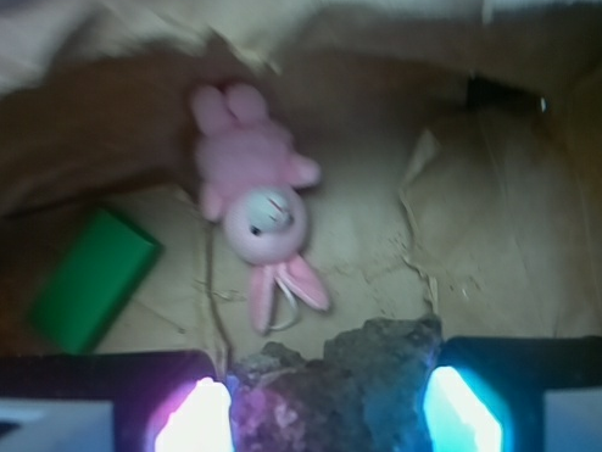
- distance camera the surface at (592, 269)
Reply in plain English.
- From the viewpoint of this photo, the surface at (592, 269) is 6.9 in away.
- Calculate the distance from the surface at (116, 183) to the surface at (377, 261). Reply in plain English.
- The actual distance between the surface at (116, 183) and the surface at (377, 261) is close to 5.3 in.
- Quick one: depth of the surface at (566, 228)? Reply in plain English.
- Looking through the camera, the surface at (566, 228) is about 7.1 in away.
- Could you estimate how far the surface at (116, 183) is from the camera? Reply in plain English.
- From the viewpoint of this photo, the surface at (116, 183) is 7.8 in away.
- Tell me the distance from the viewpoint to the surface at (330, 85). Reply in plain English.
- The camera is separated from the surface at (330, 85) by 7.2 in.
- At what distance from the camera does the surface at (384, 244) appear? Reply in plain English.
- The surface at (384, 244) appears at a camera distance of 7.8 in.
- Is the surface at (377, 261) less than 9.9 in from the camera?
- yes
